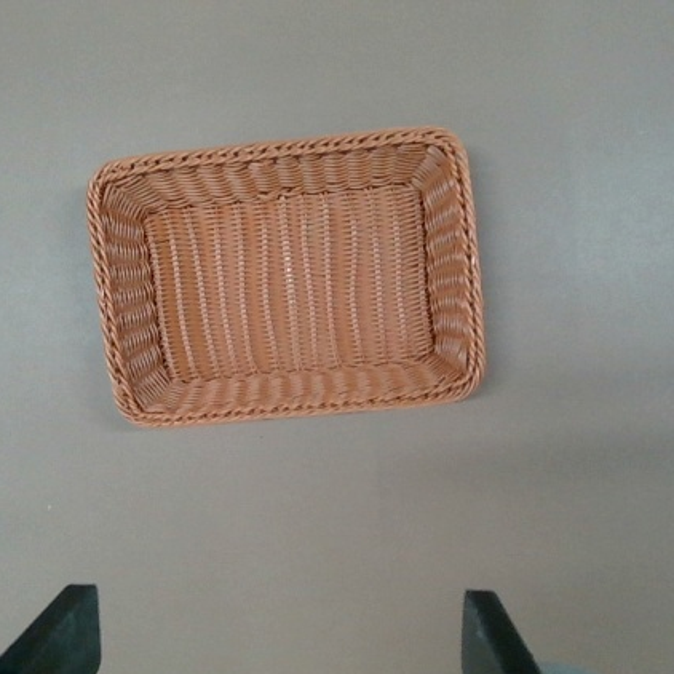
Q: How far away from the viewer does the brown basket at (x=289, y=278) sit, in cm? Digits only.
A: 61.5
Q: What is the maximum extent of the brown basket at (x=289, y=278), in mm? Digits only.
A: 343
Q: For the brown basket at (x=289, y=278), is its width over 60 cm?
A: No.
